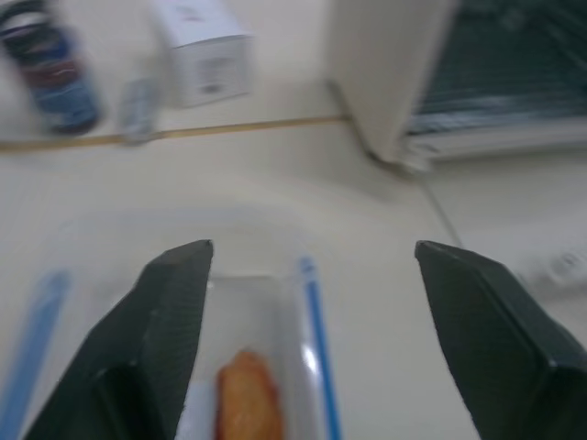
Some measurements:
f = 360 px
The real-world distance between point 311,321 and point 189,115 is approximately 10 in.
Comparing how far point 429,183 and point 21,398 are from the camera, the farther is point 429,183.
From point 21,398 to point 179,383 it is 6 in.
The actual distance between point 429,183 and point 235,137 is close to 7 in.
The z-distance from the camera to point 311,321 is 7 in.
